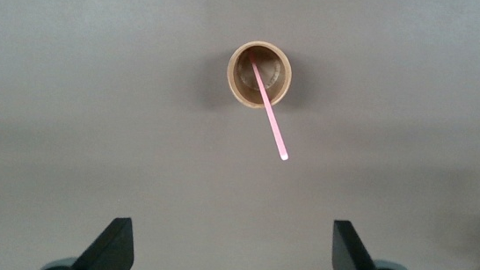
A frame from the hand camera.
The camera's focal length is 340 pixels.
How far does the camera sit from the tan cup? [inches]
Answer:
20.8 inches
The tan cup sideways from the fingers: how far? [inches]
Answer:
1.4 inches right
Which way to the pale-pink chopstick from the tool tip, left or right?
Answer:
right
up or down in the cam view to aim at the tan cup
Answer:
up
